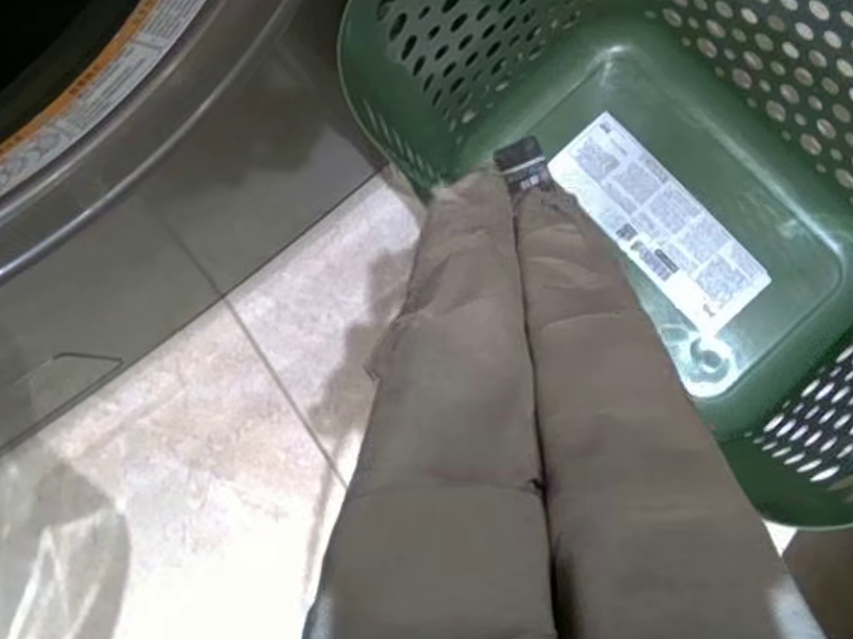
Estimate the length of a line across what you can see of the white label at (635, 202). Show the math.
Real size ≈ 18.7 cm
Edge pixels: (574, 140), (741, 308)
Size in the image = √((741 − 574)² + (308 − 140)²) = 237 px
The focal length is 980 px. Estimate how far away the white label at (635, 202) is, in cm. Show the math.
Distance from the camera = focal length × real size ÷ size in the image = 980 × 18.7 ÷ 237 = 77.3 cm
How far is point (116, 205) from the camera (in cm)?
55.2
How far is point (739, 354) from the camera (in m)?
0.75
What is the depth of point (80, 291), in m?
0.62
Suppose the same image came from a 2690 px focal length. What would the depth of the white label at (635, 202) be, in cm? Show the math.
Distance from the camera = focal length × real size ÷ size in the image = 2690 × 18.7 ÷ 237 = 212.2 cm
